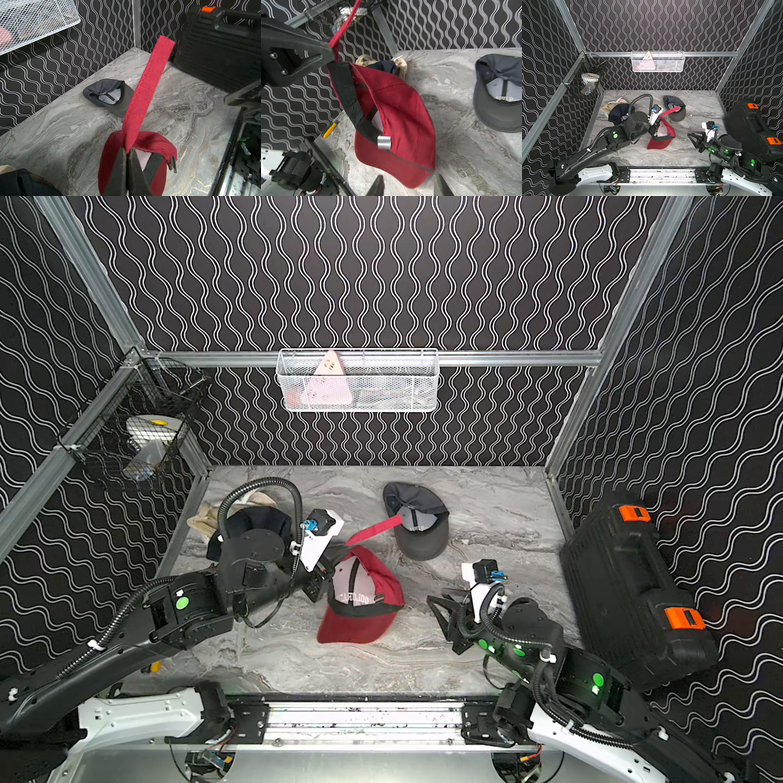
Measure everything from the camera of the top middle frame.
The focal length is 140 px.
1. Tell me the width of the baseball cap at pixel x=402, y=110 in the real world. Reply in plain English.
To fit around the baseball cap at pixel x=402, y=110, the fingers should spread 14.3cm.
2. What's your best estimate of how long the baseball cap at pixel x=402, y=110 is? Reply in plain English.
At full length, the baseball cap at pixel x=402, y=110 measures close to 25.5cm.
